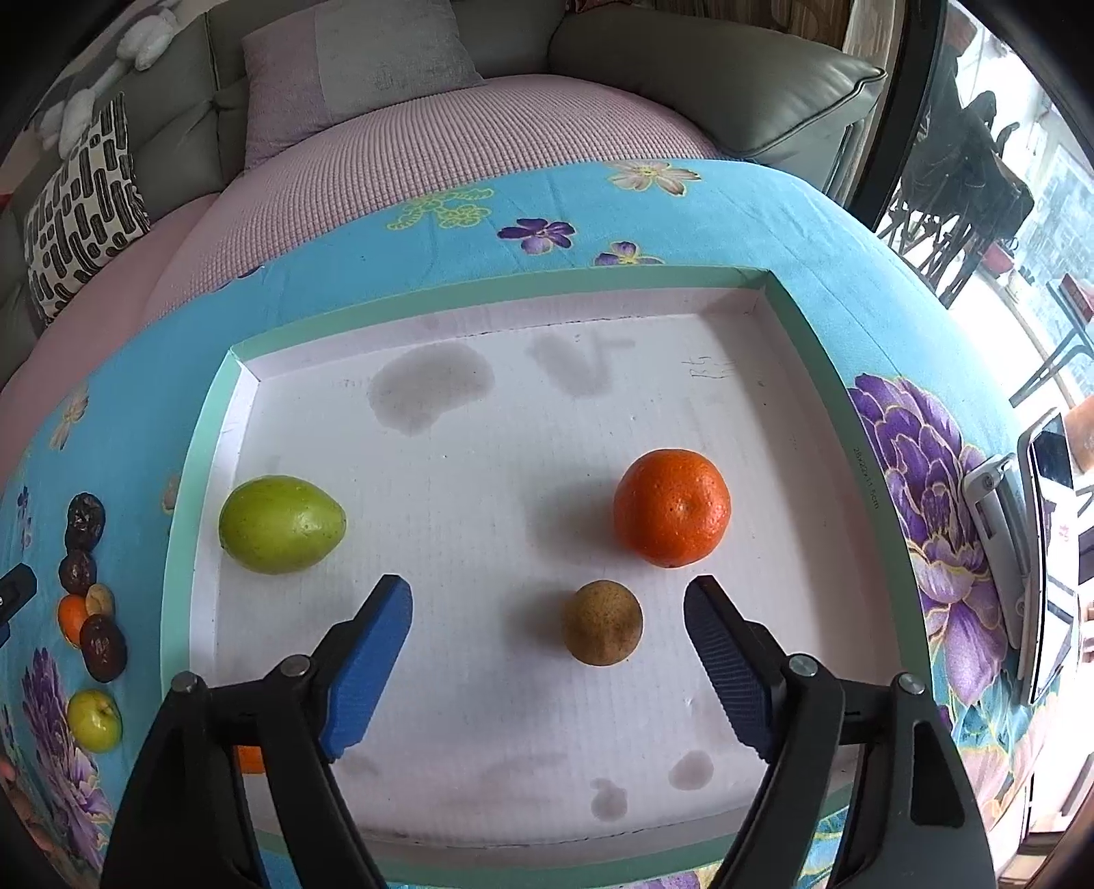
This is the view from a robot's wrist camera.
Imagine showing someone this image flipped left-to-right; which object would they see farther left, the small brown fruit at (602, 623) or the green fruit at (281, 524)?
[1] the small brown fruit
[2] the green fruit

1

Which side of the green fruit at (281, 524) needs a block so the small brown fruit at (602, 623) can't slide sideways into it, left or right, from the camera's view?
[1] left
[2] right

2

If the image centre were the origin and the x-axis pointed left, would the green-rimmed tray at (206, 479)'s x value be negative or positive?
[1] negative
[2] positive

2

